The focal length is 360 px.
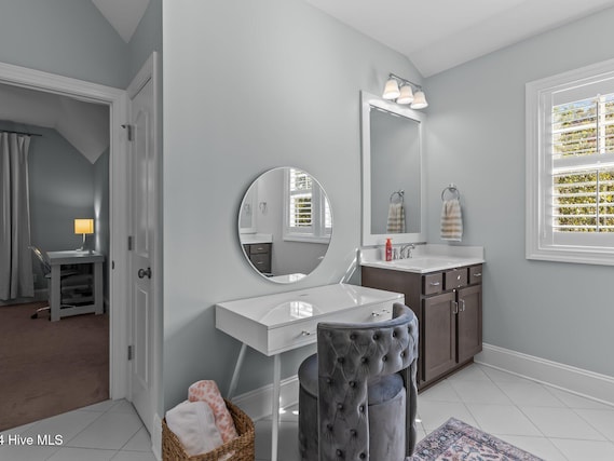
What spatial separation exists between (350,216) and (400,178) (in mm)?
756

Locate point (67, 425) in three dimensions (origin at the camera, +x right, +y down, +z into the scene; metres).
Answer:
(-1.46, 1.19, 2.20)

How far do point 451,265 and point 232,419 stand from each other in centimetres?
190

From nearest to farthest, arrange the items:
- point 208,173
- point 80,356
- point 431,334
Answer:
point 208,173 < point 431,334 < point 80,356

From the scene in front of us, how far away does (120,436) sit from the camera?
210 cm

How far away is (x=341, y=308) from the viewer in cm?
199

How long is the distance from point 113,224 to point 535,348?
3.31 metres

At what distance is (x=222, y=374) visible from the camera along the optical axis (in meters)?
2.12

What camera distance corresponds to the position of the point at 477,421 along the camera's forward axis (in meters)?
2.22

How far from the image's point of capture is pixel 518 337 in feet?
9.49

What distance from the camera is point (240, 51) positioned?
7.22 feet

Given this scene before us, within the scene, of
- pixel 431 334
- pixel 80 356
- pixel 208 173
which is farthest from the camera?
pixel 80 356

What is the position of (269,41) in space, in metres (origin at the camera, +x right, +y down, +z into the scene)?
(-0.25, -1.23, 2.34)

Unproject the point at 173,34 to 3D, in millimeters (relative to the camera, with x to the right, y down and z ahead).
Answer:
(-719, -1056, 1931)

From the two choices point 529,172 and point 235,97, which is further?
point 529,172

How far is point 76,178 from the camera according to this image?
5.85m

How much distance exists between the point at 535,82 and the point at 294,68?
1881 millimetres

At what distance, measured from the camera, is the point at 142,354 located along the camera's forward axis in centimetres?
226

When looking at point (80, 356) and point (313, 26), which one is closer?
point (313, 26)

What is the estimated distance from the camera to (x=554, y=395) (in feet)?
8.36

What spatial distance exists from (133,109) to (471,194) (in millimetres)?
2787

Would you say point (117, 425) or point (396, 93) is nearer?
point (117, 425)

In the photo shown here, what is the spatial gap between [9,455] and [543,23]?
4.40 metres
